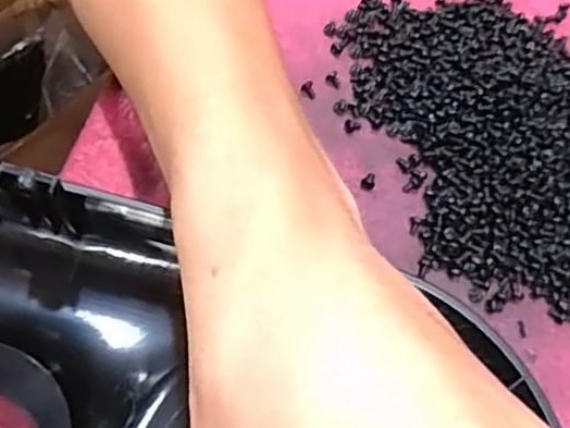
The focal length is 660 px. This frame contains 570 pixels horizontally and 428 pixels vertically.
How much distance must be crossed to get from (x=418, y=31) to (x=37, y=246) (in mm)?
164

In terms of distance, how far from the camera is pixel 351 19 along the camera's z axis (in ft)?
0.867

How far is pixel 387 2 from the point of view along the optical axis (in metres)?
0.268

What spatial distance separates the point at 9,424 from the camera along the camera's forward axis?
210 mm

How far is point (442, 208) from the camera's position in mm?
242

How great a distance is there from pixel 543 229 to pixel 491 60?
7.0 centimetres

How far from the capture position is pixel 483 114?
9.63 inches

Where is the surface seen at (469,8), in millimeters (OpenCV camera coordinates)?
(79, -88, 269)

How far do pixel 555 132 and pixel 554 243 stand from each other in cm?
4.2

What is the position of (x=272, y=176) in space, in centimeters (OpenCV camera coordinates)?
(-0.2, -0.9, 15.1)

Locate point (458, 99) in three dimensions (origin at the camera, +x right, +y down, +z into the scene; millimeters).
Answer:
(68, -45, 248)

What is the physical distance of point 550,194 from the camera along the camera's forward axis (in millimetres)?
240

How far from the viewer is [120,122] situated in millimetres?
243

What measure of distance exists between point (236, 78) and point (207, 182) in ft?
0.113

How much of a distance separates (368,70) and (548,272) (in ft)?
0.341

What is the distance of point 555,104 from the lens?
0.247m

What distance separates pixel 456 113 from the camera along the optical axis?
0.807ft
